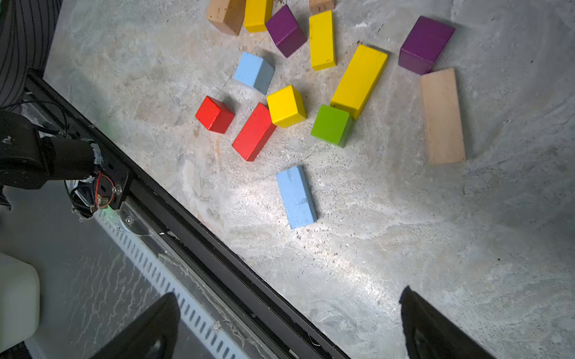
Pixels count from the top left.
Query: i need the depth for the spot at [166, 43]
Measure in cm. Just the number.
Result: 32.5
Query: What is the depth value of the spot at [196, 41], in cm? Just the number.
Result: 30.5
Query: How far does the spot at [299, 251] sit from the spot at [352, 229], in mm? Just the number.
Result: 65
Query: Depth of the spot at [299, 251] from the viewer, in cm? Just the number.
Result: 25.9
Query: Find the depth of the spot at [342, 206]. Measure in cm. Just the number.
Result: 24.1
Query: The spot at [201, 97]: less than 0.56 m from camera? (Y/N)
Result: Y.
